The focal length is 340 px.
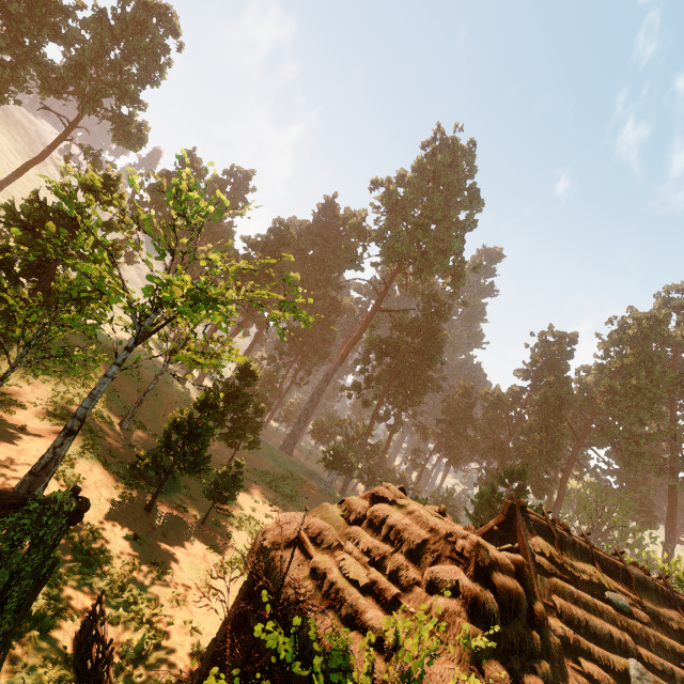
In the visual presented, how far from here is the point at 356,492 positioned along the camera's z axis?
188 ft

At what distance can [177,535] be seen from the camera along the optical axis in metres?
15.5

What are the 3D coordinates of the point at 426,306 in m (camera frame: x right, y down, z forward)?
(12.10, -5.10, 48.69)

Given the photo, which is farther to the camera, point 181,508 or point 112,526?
point 181,508

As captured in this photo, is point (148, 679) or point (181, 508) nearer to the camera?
point (148, 679)

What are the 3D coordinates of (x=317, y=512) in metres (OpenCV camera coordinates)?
(-0.69, 4.86, 9.76)

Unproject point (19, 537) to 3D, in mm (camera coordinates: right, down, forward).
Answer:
(-5649, 3420, 5996)

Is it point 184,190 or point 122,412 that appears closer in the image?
point 184,190

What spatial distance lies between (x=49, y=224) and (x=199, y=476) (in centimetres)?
1936

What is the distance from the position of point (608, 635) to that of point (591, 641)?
77 centimetres

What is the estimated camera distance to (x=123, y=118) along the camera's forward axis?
32.0 metres

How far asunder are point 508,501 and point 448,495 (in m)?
39.5

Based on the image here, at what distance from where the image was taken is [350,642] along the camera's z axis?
5.78 meters

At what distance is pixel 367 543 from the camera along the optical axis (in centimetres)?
830

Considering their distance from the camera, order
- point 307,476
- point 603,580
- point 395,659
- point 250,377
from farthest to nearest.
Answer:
1. point 307,476
2. point 250,377
3. point 603,580
4. point 395,659

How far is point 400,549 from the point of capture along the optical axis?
7945mm

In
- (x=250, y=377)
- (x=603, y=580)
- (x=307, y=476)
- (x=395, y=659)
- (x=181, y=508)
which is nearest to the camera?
(x=395, y=659)

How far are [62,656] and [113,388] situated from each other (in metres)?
23.9

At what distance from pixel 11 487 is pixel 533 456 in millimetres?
51597

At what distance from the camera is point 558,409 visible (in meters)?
47.8

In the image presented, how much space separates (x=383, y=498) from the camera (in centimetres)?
966

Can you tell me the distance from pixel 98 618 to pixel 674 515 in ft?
216

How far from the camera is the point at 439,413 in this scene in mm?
72812
